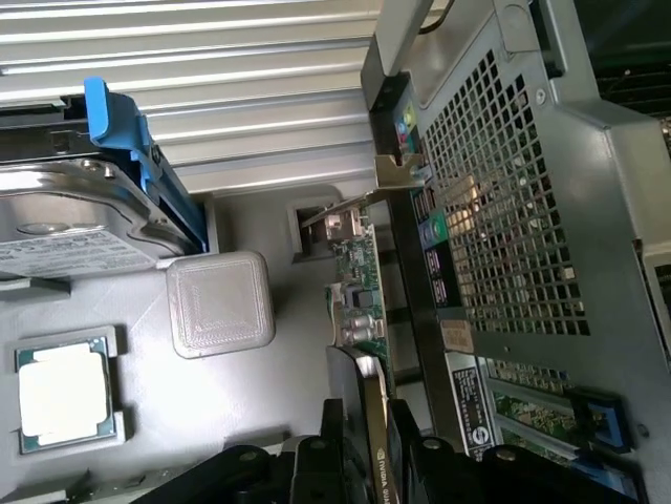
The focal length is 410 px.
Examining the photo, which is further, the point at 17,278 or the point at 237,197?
the point at 237,197

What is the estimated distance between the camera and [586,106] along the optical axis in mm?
130

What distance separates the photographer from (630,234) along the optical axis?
0.11 meters

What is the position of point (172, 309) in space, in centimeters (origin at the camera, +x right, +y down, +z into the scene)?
(-4.7, 1.5, 12.0)

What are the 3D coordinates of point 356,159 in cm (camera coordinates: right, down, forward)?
(1.6, -6.8, 28.9)

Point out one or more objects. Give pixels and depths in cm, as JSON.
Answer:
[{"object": "grey tray", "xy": [262, 405], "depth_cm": 25.0}]

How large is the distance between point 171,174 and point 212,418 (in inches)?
6.01

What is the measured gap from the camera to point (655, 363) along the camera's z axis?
0.371 feet

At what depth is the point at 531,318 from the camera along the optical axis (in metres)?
0.17

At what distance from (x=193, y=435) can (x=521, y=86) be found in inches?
9.58

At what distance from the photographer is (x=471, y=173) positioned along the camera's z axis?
197 mm

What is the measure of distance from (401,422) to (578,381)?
7.5cm

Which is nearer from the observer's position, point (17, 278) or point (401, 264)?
point (17, 278)

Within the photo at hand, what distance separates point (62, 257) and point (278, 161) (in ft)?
0.48

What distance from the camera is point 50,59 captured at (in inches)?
10.79

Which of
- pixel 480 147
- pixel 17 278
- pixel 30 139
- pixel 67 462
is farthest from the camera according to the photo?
pixel 67 462

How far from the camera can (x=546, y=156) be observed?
5.57 inches

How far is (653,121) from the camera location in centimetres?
11.9
